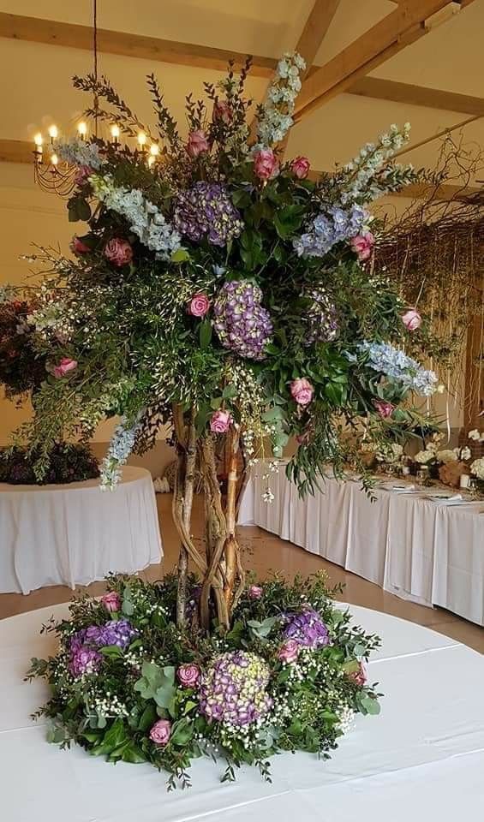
For my lab report, what is the width of the purple hydrangea located at x=236, y=688? Report lengths in meters. Digits only.
0.2
For my lab report, what is the width of the tall floral arrangement located at x=221, y=307? Report lengths in meters. Digits only.
0.9
how long is the green foliage located at x=161, y=694 actually, not in the image
Report lengths in meters. Digits only.
0.8
I'm wondering whether the twisted branch trunk is less wide than 0.3 m. (yes/no)
yes
I need the length of the lilac flower head located at x=242, y=319. Report lengths in meters. Digits only.
0.2
